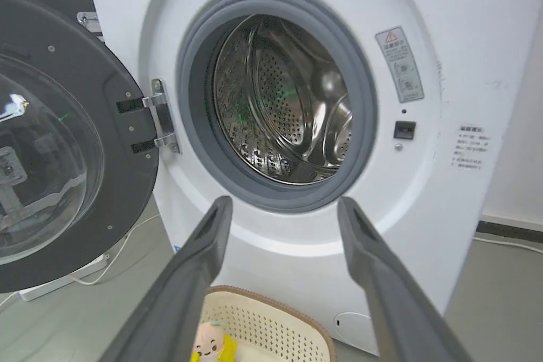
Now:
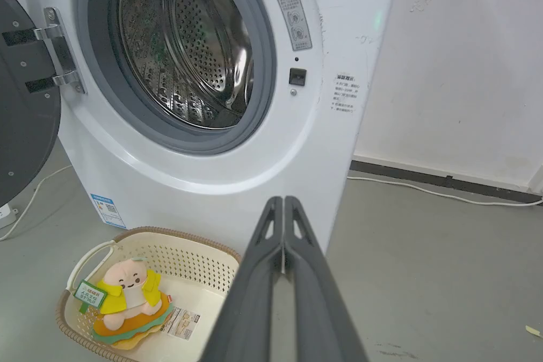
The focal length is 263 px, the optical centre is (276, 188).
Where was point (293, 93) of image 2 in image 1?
[398, 148]
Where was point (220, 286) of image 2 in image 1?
out of view
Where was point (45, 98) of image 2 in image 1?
[146, 158]
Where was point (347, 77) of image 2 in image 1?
[474, 128]
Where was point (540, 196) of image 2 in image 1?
out of view
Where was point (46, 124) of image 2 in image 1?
[144, 182]
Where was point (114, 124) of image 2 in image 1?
[202, 181]
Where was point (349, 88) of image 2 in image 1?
[476, 141]
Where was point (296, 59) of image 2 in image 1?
[404, 111]
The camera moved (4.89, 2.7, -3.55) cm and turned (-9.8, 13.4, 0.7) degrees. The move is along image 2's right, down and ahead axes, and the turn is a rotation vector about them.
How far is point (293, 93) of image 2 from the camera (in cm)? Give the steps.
In image 1: (398, 148)
Lens distortion: small
Corrected for the turn = (398, 148) rotated by (9.8, -13.4, -0.7) degrees = (332, 104)
Shift in x = 332 - 293 = 39 px
Pixels from centre = 332 - 276 = 56 px
Depth = (focal length * move right - pixels from centre * move ahead) / shift = (263 * 4.89 - 56 * (-3.55)) / 39 = (1286.07 - (-198.8)) / 39 = 1484.87 / 39 = 38.1 cm
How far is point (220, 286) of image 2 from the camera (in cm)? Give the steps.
In image 1: out of view, so can't triangulate
Depth by eye: about 59.8 cm
